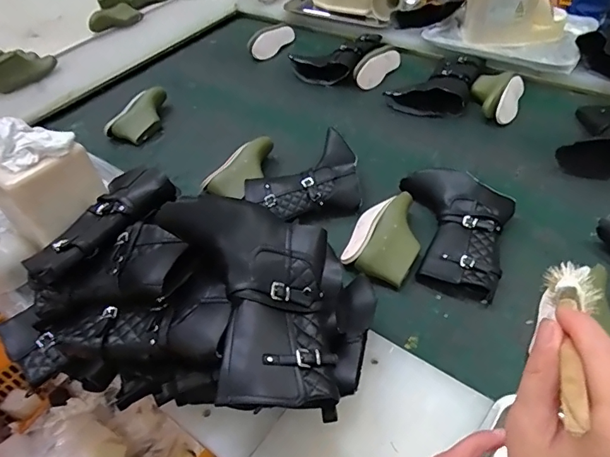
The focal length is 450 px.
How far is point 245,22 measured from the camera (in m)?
1.470

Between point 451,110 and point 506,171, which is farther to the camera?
point 451,110

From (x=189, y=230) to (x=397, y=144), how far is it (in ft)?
2.071

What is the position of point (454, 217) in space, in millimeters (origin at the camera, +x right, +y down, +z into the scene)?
(268, -20, 795)

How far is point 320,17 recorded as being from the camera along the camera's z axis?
1459 millimetres

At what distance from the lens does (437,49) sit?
1225mm

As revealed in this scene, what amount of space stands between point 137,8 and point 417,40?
94.5cm

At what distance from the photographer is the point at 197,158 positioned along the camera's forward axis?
3.715 ft

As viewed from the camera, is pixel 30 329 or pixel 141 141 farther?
pixel 141 141

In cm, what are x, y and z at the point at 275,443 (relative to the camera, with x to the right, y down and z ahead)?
(-3.7, 26.4, 54.7)

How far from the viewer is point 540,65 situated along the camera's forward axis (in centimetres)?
107.7

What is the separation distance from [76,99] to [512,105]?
1.116m

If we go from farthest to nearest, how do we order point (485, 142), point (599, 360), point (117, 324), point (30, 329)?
point (485, 142), point (30, 329), point (117, 324), point (599, 360)

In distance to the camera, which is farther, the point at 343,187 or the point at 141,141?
the point at 141,141

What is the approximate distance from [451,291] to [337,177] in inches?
12.13

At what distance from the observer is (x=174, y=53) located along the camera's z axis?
4.665 feet

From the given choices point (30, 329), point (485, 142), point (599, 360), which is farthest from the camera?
point (485, 142)

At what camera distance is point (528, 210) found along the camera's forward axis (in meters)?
0.830

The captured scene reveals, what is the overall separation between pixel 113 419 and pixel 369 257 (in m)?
0.681

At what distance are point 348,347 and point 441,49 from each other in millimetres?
983

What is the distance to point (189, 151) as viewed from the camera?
1.135 meters

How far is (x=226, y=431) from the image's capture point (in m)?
0.569

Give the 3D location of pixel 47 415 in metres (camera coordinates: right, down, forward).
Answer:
(-0.569, 0.413, 0.985)
